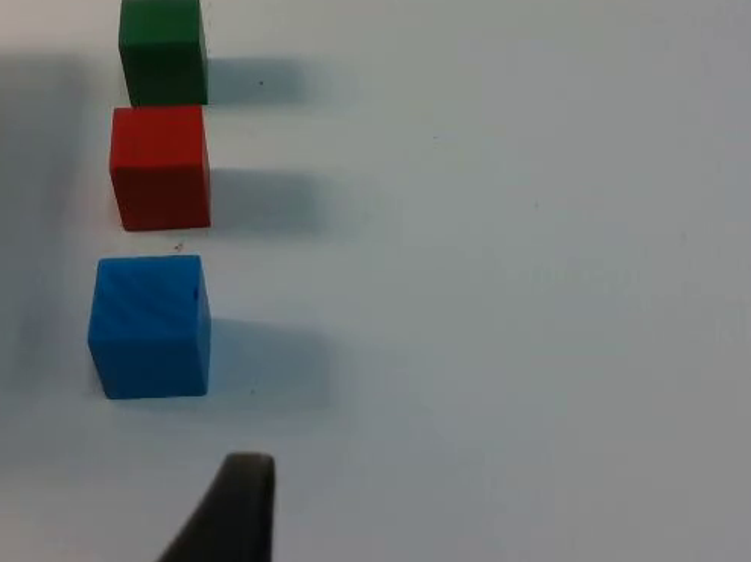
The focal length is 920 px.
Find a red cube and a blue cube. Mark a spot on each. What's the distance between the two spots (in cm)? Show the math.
Red cube: at (157, 155), depth ≈ 49.6 cm
Blue cube: at (151, 313), depth ≈ 42.3 cm
Difference across the image ≈ 8.2 cm
Depth difference = 49.6 - 42.3 = 7.3 cm
Straight-line distance = sqrt(difference across the image^2 + depth difference^2) = sqrt(8.2^2 + 7.3^2) = 11.0 cm
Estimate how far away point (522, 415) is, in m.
0.444
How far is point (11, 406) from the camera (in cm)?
45.1
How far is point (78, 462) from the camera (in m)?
0.430
